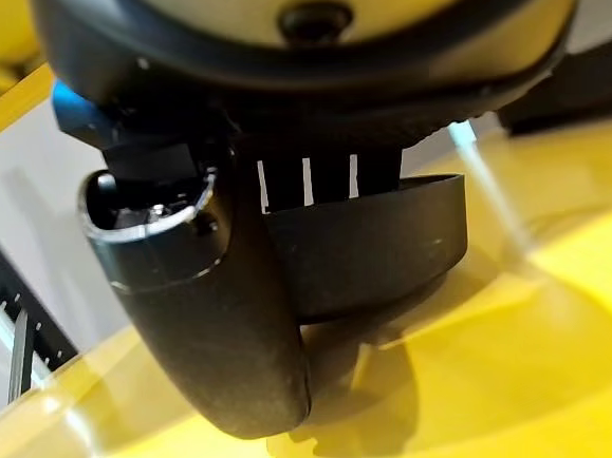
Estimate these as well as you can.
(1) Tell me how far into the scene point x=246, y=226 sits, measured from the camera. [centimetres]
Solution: around 6.2 cm
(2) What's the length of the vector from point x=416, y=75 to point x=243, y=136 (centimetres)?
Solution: around 3.2 cm
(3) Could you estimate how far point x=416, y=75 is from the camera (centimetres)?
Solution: around 5.0 cm
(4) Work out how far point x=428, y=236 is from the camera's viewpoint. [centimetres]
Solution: around 9.9 cm
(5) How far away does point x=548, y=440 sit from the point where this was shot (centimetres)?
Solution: around 6.4 cm
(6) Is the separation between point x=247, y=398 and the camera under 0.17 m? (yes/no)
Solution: yes
